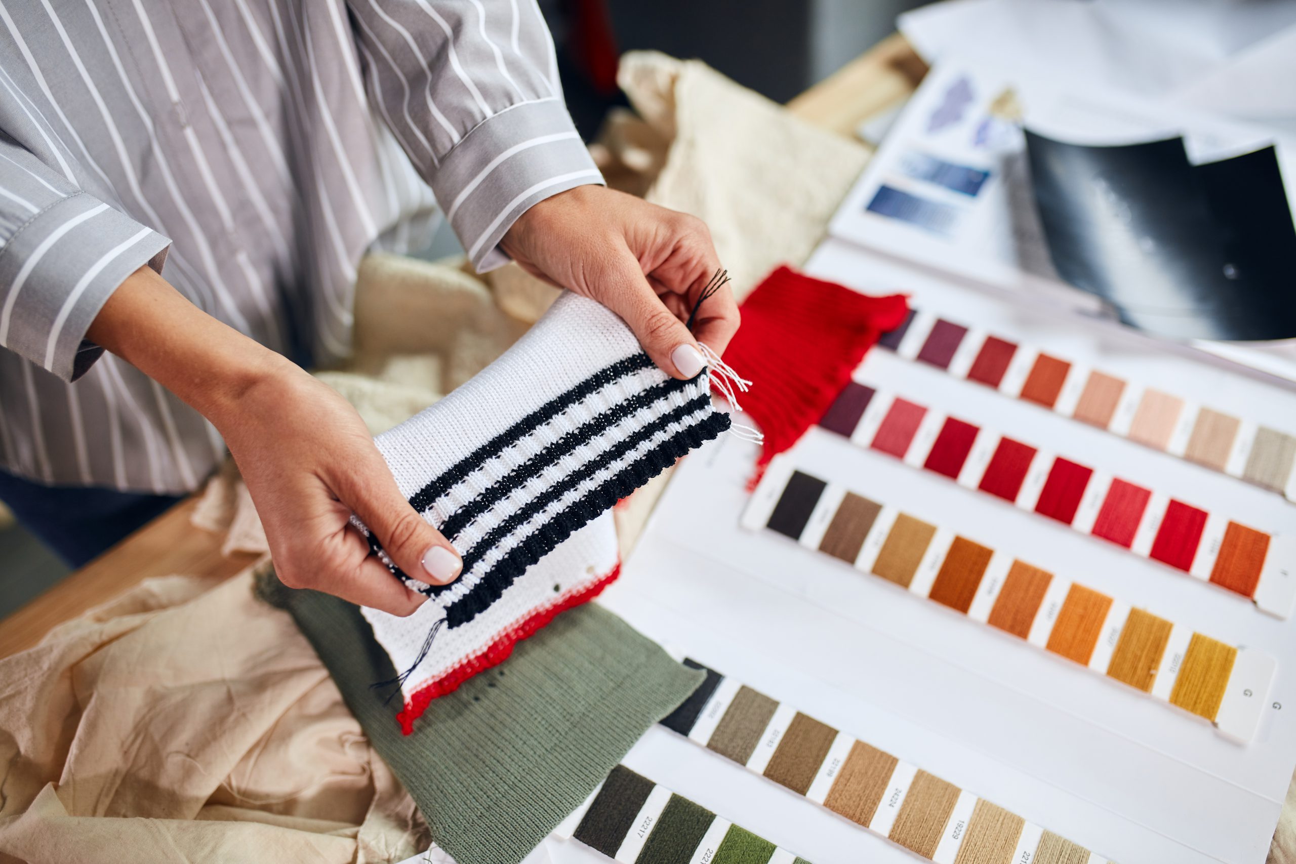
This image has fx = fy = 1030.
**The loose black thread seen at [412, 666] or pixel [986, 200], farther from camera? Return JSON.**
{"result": "pixel [986, 200]"}

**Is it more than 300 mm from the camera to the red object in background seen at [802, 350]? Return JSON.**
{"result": true}

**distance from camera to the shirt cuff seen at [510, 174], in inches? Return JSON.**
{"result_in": 19.9}

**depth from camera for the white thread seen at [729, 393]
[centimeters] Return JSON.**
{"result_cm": 47.7}

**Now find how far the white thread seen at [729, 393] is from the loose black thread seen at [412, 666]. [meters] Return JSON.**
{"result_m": 0.193}

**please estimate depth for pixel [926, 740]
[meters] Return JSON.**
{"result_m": 0.477}

